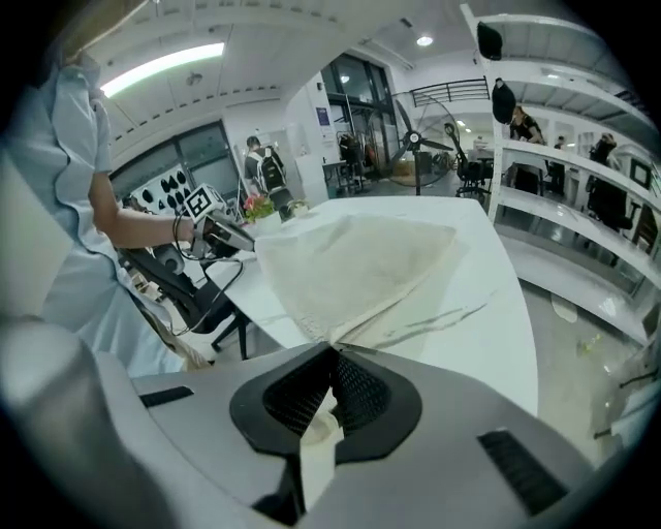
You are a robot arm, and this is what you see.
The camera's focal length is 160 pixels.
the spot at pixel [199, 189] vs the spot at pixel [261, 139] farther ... spot at pixel [261, 139]
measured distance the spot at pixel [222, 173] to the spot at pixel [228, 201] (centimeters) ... 59
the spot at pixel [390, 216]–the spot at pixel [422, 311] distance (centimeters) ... 34
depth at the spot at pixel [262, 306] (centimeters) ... 23
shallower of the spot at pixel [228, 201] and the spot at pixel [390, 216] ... spot at pixel [390, 216]
